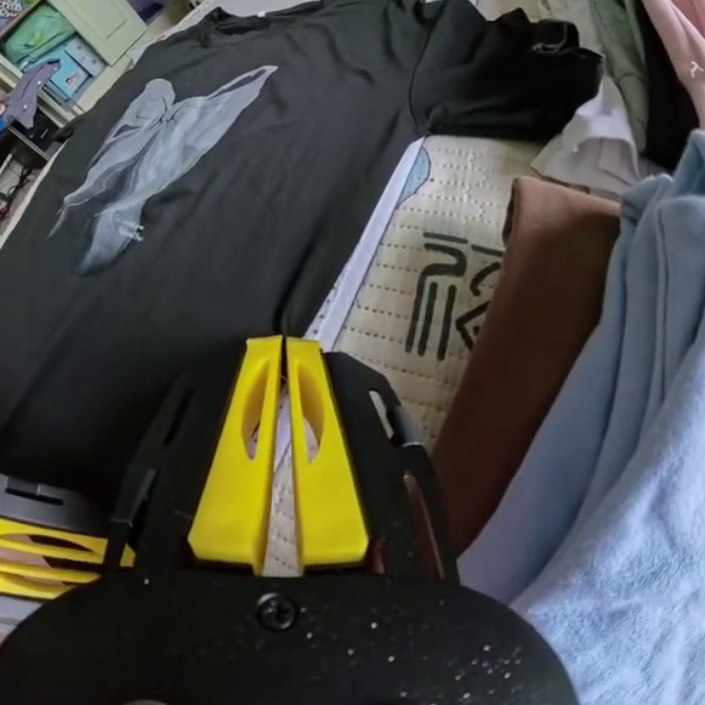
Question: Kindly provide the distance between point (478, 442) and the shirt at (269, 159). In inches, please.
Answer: 9.3 in

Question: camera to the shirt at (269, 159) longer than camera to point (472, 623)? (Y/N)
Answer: Y

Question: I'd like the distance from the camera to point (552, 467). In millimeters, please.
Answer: 109 mm

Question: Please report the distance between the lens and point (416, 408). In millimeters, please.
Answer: 179 mm

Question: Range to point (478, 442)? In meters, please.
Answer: 0.137 m

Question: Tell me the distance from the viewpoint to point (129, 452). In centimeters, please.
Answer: 18.1 cm

